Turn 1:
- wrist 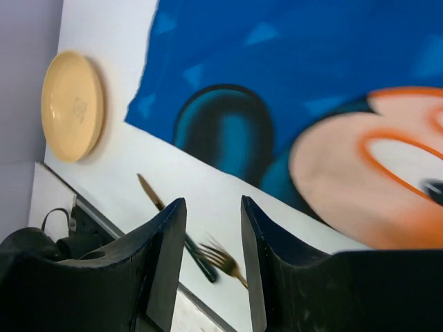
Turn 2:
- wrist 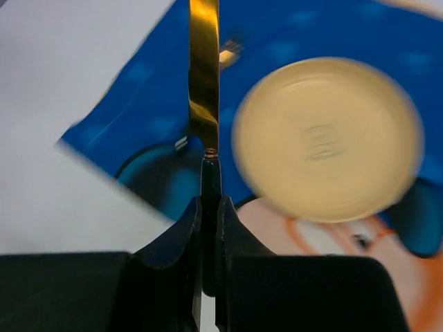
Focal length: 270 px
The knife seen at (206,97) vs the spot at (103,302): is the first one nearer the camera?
No
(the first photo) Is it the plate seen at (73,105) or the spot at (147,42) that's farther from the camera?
plate seen at (73,105)
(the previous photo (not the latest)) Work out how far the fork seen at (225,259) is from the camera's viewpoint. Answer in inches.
12.9
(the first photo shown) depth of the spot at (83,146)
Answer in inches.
18.4
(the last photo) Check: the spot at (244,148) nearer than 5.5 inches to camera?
No
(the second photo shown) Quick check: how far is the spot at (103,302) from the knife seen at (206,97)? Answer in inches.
4.5
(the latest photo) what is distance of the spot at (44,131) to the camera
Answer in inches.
15.5
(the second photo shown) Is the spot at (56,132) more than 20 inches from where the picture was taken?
No
